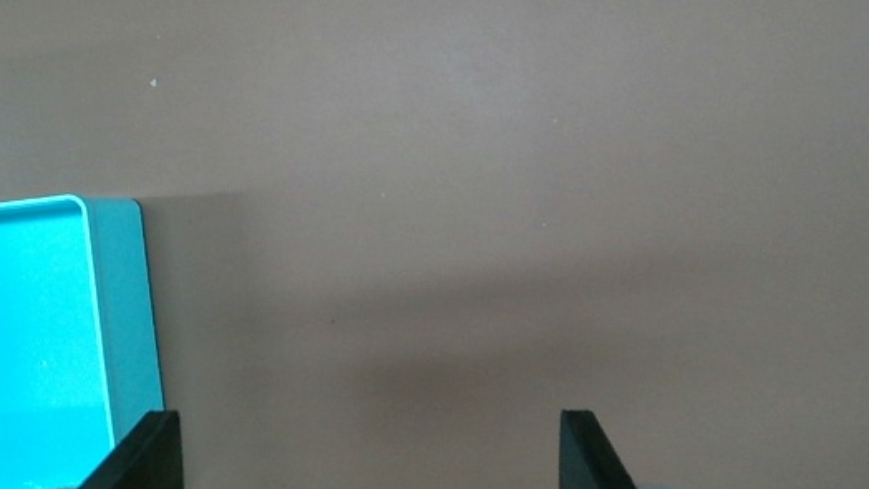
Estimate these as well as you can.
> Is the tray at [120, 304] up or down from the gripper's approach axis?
Down
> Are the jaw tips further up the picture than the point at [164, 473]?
Yes
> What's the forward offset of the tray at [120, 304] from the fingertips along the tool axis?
37.1 centimetres
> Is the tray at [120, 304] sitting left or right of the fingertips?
Left
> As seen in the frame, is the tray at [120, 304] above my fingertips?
Yes
